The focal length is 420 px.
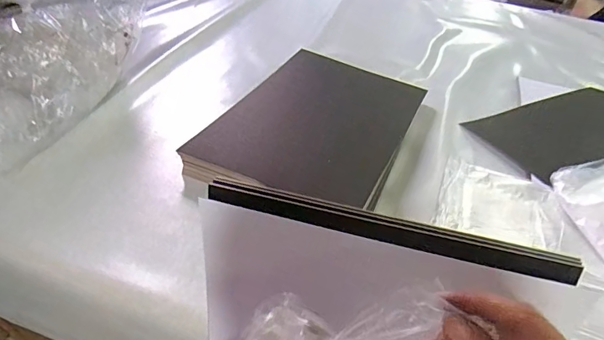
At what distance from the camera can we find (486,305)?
0.203 meters

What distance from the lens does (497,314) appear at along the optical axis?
0.200m

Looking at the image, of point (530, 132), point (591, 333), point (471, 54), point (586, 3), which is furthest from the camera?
point (586, 3)

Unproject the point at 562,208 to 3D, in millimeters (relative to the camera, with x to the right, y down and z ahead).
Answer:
(349, 51, 561)

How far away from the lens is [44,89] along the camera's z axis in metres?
0.571

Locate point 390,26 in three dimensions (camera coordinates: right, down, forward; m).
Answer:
(0.233, -0.379, 1.104)

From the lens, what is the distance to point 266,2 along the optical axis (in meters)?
1.033

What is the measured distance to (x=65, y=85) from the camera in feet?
1.919

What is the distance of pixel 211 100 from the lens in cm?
71.5

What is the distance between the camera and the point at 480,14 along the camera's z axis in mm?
1177

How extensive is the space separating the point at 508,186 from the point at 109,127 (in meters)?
0.583

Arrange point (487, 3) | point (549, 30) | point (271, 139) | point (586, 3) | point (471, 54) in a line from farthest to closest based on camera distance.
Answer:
point (586, 3), point (487, 3), point (549, 30), point (471, 54), point (271, 139)

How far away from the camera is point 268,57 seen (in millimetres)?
862

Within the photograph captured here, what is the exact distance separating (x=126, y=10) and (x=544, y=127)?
2.661ft

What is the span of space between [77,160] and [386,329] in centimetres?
49.7

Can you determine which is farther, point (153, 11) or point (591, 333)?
point (153, 11)

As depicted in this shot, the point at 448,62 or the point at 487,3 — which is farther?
the point at 487,3

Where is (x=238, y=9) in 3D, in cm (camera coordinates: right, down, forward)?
(-14.6, -37.1, 97.0)

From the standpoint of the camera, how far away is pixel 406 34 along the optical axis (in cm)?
108.6

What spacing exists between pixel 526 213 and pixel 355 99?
0.306 meters

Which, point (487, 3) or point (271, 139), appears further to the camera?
point (487, 3)

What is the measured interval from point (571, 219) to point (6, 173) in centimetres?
72.2

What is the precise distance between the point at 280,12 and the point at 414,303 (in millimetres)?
918
